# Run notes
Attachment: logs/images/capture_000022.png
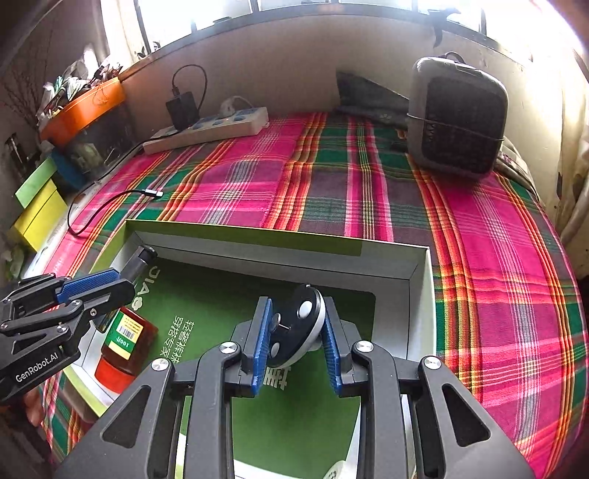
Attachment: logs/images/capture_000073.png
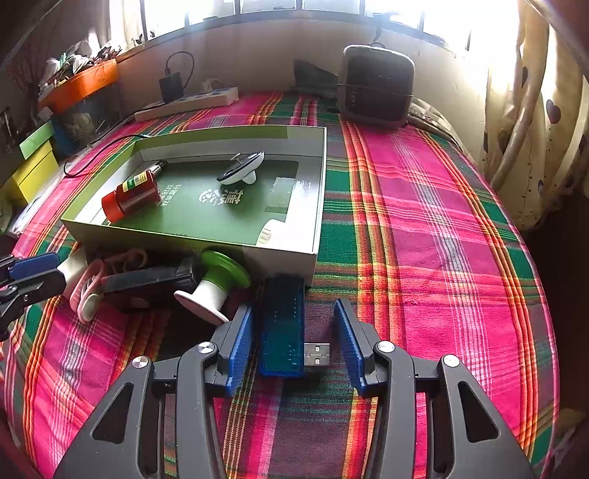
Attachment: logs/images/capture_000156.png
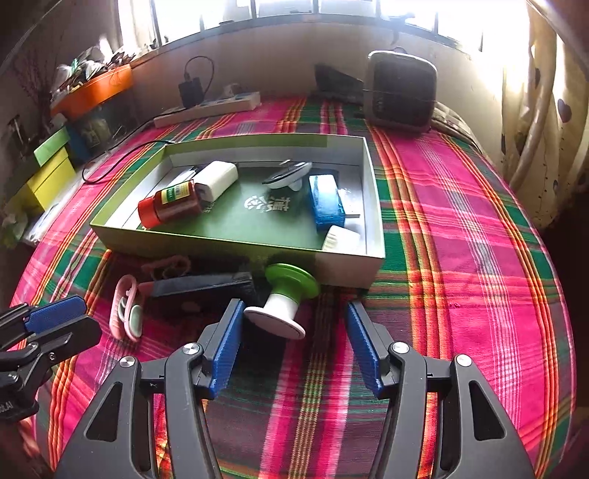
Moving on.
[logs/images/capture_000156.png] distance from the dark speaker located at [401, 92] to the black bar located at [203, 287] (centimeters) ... 35.7
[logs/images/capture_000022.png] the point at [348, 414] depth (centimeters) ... 9.2
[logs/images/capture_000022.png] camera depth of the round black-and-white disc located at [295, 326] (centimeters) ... 10.0
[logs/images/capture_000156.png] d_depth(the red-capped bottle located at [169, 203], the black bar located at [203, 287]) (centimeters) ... 4.7
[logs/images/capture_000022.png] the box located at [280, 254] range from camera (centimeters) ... 14.3
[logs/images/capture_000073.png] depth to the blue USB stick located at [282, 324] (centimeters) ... 11.1
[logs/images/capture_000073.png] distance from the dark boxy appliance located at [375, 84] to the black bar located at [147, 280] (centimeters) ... 35.9
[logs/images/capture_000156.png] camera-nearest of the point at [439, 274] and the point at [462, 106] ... point at [439, 274]
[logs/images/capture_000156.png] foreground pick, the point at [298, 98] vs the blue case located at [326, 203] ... blue case located at [326, 203]
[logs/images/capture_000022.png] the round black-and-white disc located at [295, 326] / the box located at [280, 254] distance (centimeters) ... 5.4
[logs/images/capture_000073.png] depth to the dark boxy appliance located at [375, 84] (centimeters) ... 25.4
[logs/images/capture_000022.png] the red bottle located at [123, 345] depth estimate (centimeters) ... 9.8
